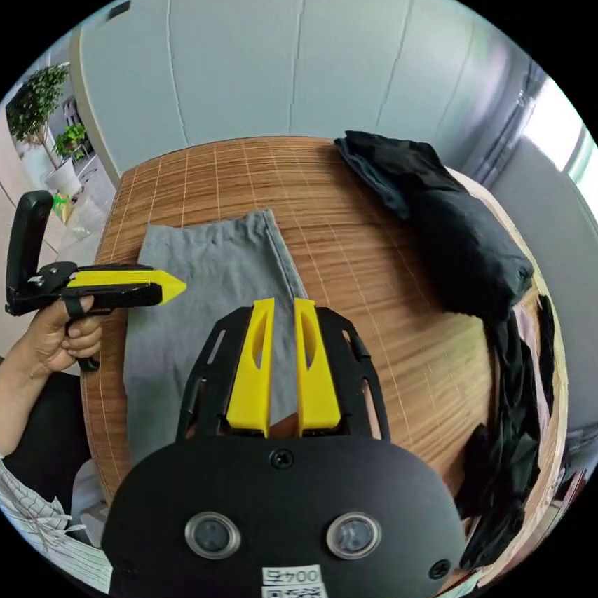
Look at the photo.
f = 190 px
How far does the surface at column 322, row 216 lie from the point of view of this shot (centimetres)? about 34.3 centimetres
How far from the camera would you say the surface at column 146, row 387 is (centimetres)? about 17.7 centimetres
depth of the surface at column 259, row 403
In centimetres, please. about 6.2 centimetres
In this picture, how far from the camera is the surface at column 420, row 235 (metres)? about 0.343 metres
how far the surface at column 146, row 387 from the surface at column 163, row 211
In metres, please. about 0.305 metres
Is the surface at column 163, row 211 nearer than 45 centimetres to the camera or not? yes
